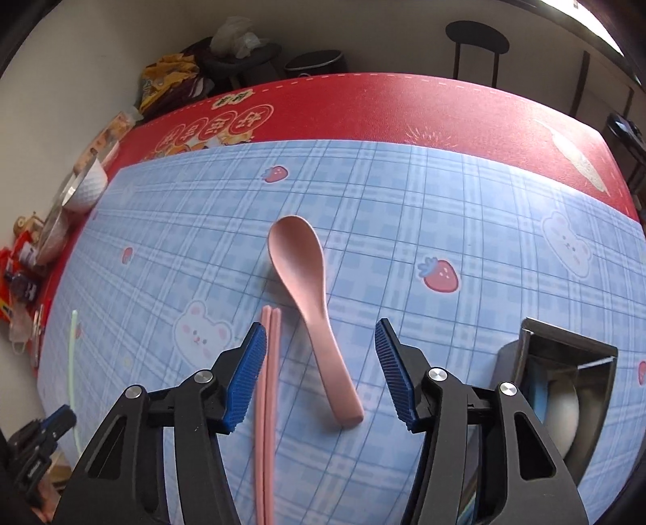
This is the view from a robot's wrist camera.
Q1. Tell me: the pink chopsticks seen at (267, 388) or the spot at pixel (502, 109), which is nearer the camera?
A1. the pink chopsticks seen at (267, 388)

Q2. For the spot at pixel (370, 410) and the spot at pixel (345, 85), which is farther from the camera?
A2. the spot at pixel (345, 85)

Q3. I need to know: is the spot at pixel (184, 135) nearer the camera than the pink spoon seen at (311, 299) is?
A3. no

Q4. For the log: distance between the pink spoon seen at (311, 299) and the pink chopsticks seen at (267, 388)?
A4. approximately 6.6 cm

